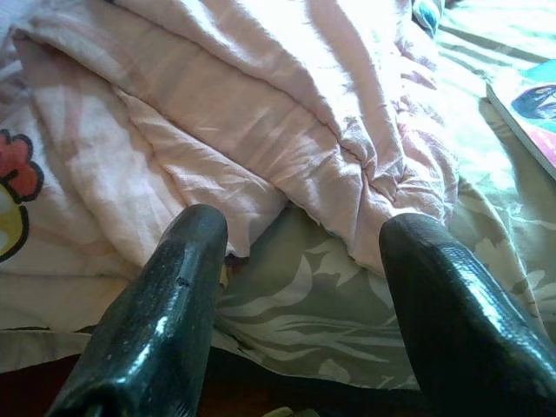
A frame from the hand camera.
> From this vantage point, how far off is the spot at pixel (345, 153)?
23 centimeters.
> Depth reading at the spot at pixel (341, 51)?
27 centimeters.
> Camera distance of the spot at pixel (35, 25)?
24 centimeters.
